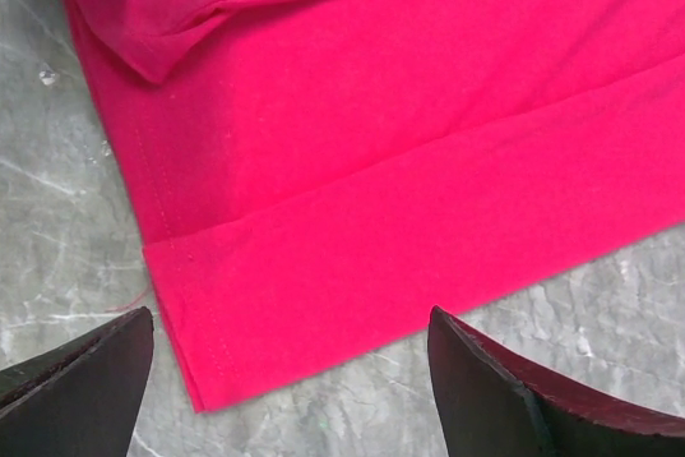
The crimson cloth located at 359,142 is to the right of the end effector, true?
Yes.

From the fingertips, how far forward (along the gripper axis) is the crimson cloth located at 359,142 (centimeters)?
12.7 centimeters.

